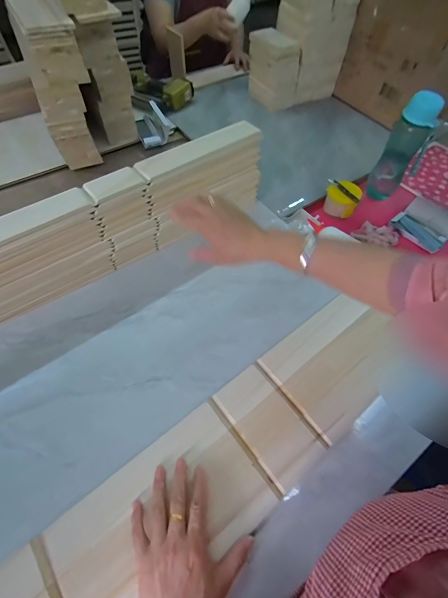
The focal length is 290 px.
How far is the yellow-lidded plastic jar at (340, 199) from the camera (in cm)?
73.7
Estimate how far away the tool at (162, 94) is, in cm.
96.0
